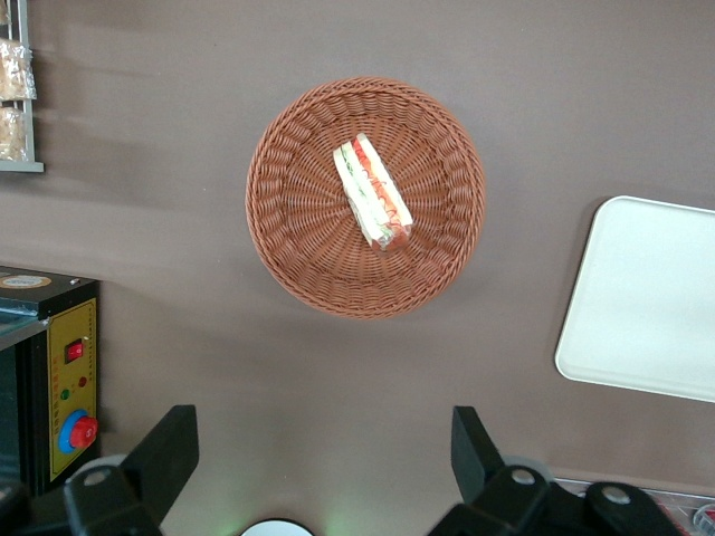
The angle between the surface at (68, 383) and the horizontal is 89°.
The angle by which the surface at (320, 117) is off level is 57°.
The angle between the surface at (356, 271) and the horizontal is 5°.
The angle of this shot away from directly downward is 12°.
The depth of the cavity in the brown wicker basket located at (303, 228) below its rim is 4.7 cm.
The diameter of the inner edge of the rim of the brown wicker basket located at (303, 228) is 27.4 cm.
